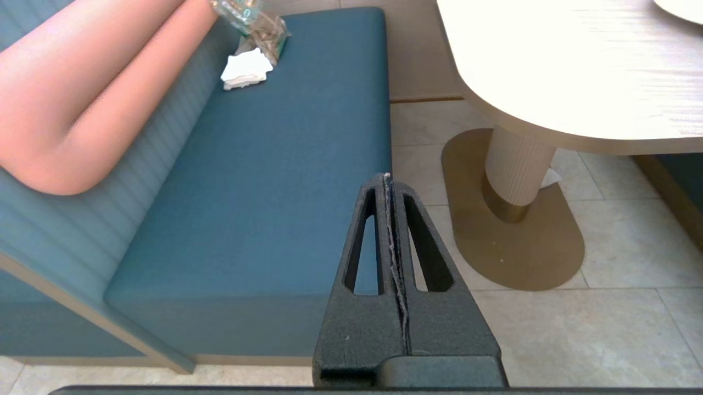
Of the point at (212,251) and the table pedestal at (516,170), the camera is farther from the table pedestal at (516,170).
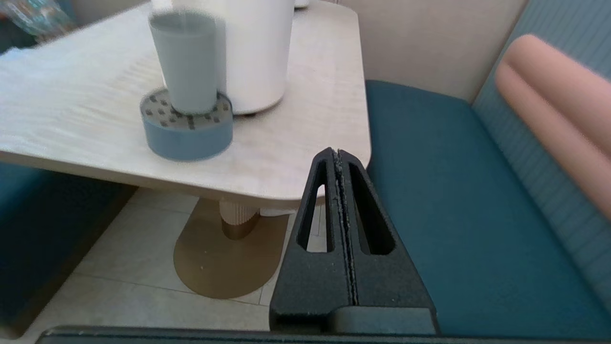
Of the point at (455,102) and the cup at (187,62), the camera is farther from the point at (455,102).
